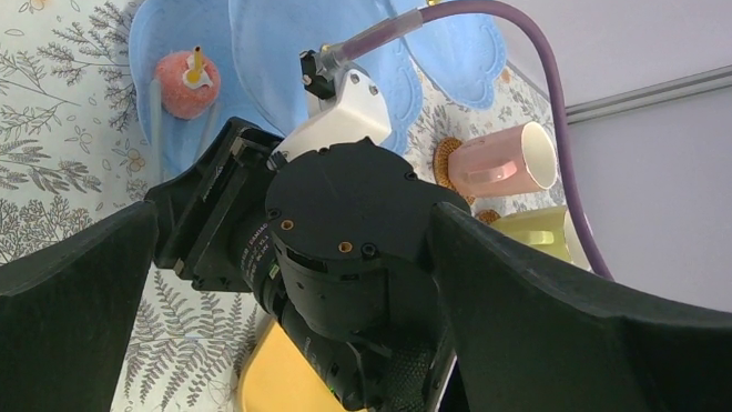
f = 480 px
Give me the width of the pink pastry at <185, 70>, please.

5 cm.

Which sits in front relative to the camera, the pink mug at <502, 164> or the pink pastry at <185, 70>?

The pink pastry.

